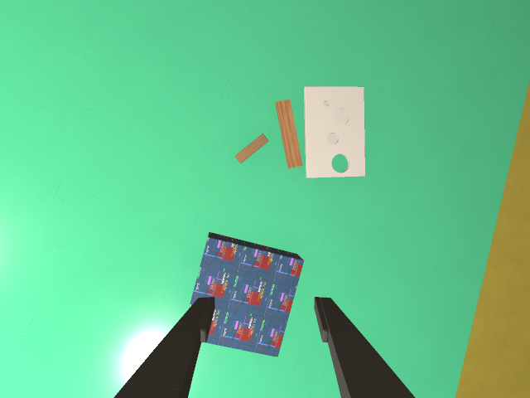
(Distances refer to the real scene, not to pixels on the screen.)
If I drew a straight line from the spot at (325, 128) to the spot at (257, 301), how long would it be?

about 27.2cm

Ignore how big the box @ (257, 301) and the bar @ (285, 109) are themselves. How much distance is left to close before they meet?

about 12.3cm

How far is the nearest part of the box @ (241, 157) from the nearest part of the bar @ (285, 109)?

about 2.4cm

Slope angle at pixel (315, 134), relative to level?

about 0°

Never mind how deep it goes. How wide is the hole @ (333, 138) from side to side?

about 1.8cm

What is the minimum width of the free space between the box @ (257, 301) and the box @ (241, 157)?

about 11.0cm

